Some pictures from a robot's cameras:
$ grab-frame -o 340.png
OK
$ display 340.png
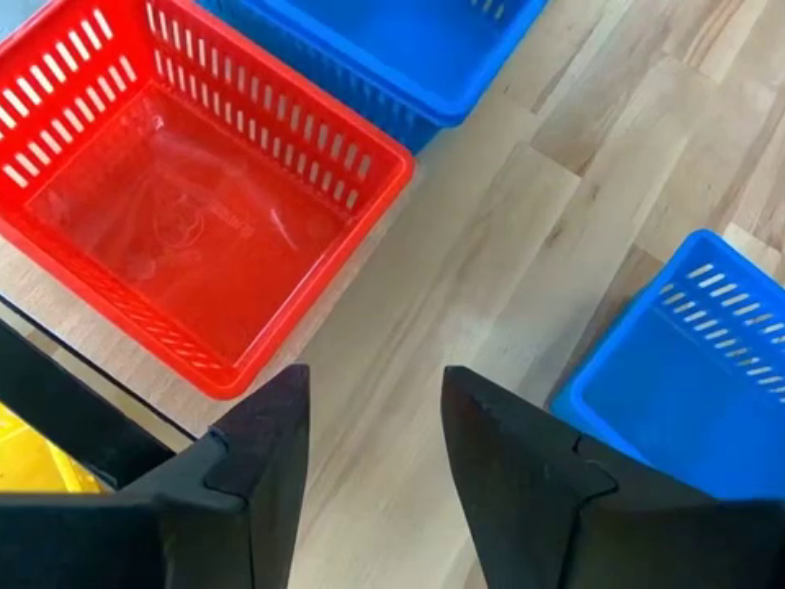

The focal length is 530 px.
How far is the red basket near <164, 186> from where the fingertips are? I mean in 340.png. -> Distance is 18.5 cm.
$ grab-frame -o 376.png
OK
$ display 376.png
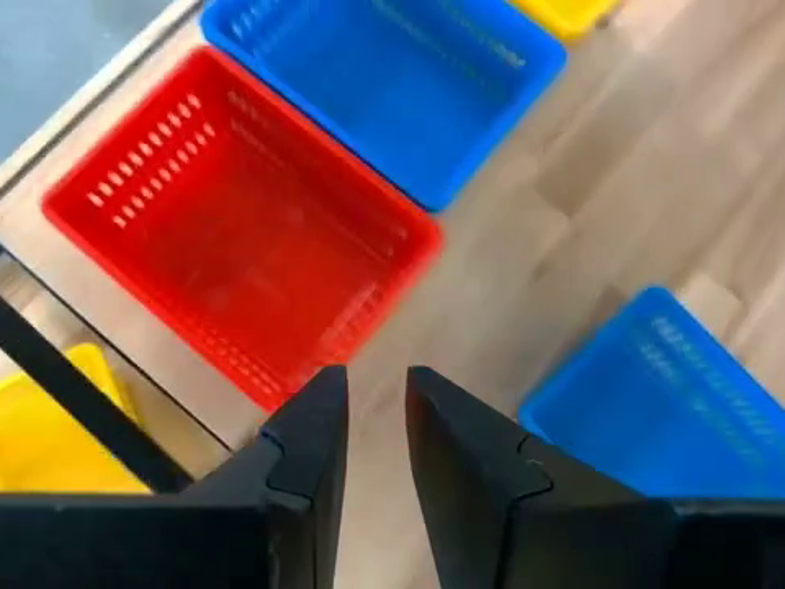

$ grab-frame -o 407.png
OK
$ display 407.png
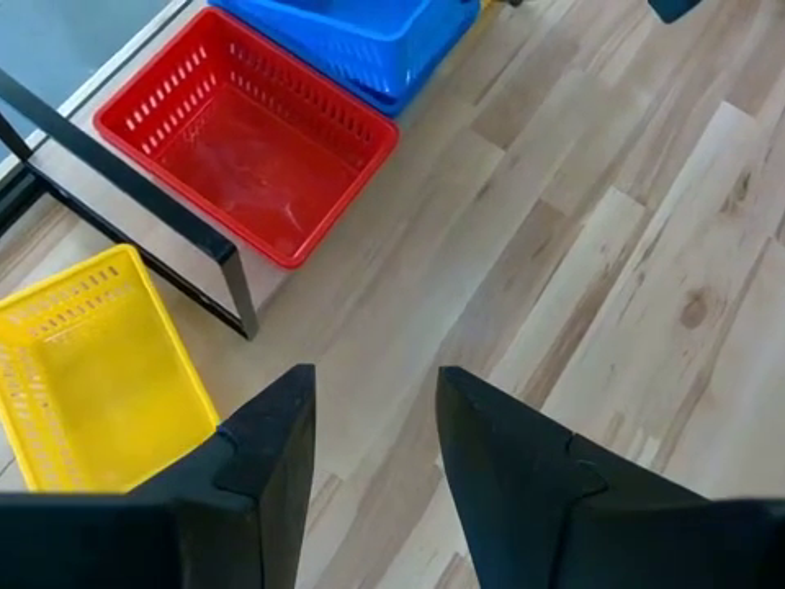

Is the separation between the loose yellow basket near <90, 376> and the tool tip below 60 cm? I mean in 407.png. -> yep
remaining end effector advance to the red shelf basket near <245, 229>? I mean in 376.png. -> About 21.0 cm.
